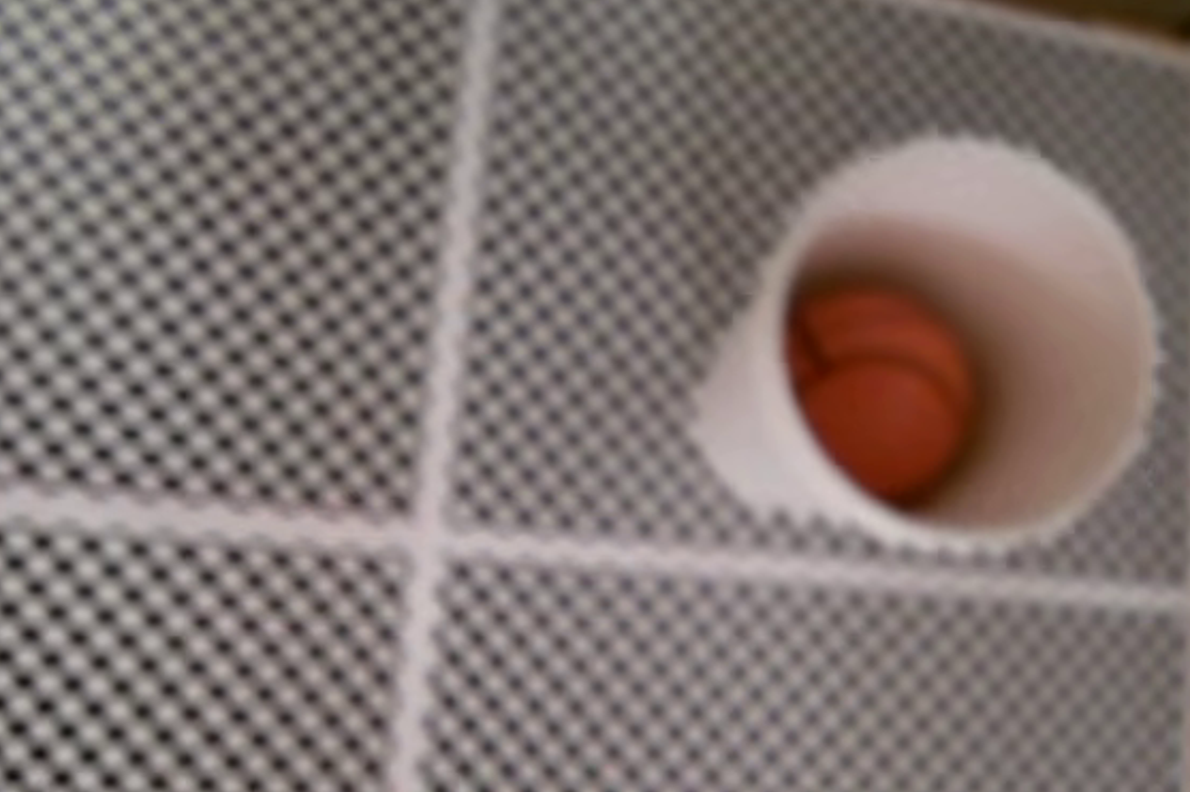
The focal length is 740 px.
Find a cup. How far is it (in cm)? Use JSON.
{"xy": [1015, 252], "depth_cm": 18.6}
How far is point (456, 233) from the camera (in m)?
0.234
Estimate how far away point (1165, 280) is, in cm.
28.5
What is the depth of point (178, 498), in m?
0.221
